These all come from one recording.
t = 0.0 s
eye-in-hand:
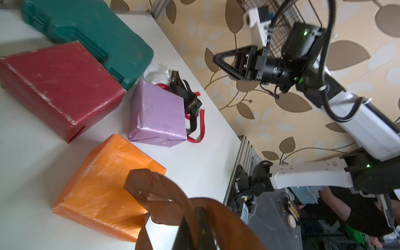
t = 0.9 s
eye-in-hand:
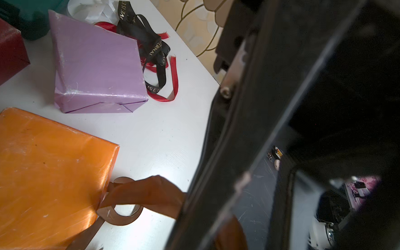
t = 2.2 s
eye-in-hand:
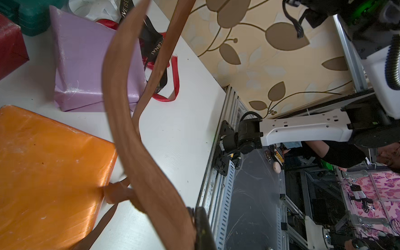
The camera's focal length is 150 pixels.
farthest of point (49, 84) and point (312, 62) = point (312, 62)
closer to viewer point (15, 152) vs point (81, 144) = point (15, 152)
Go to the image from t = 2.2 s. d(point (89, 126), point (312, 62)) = 74 centimetres
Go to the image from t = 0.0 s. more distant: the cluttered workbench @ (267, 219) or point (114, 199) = the cluttered workbench @ (267, 219)
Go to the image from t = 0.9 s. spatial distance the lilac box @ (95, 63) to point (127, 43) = 9 centimetres
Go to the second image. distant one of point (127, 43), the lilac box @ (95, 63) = point (127, 43)
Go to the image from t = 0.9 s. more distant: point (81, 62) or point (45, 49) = point (45, 49)
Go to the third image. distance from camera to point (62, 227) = 17 centimetres
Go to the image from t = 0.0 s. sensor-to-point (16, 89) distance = 24 centimetres
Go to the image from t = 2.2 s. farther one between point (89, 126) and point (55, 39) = point (89, 126)
